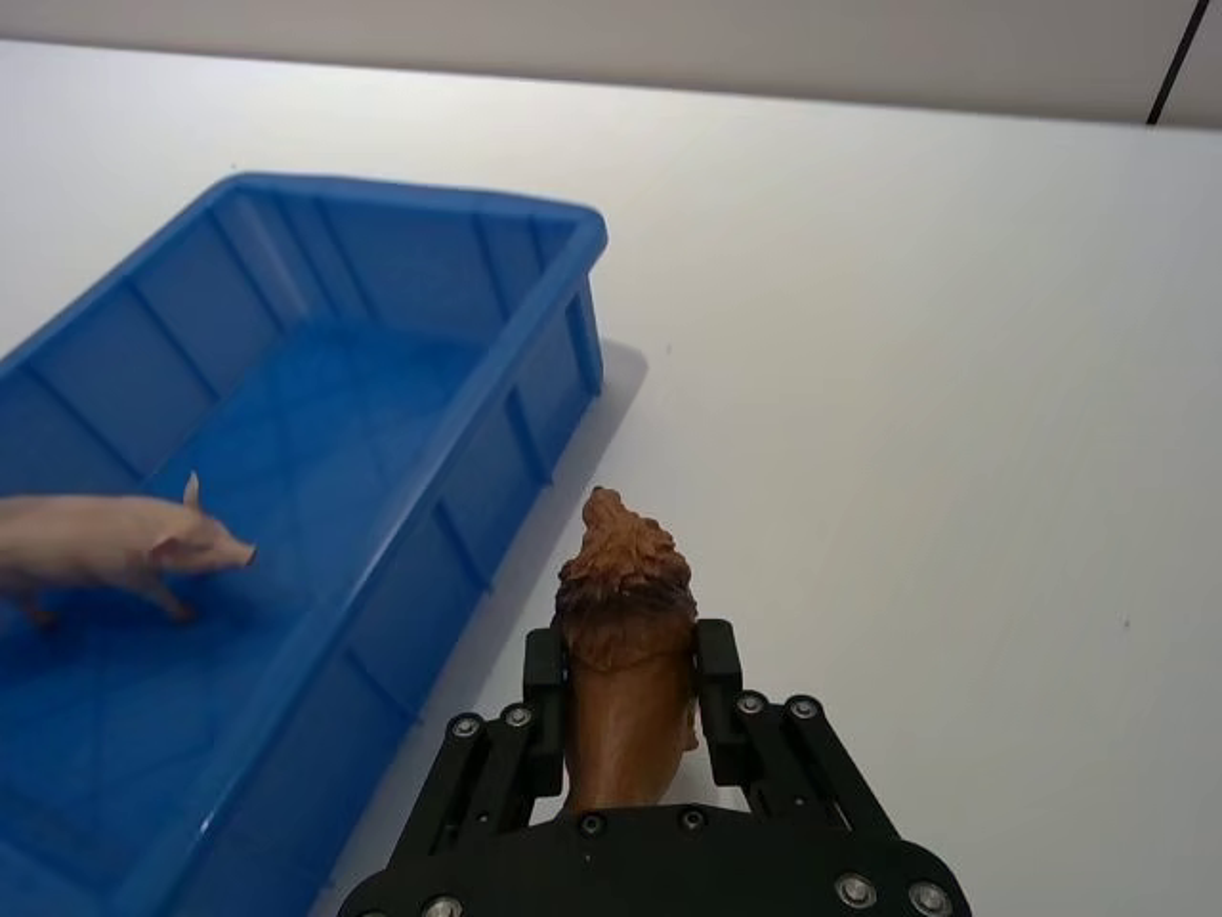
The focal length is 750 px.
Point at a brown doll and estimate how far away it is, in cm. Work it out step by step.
Location: (625, 606)
Edge pixels: (567, 650), (691, 643)
Size in pixels = sqrt((691 - 567)^2 + (650 - 643)^2) = 124 px
True size ≈ 2.7 cm
Distance from the camera = focal length * true size / size in pixels = 750 * 2.7 / 124 = 16.3 cm
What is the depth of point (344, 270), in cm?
32.7
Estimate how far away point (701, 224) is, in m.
0.37
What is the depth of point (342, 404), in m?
0.32
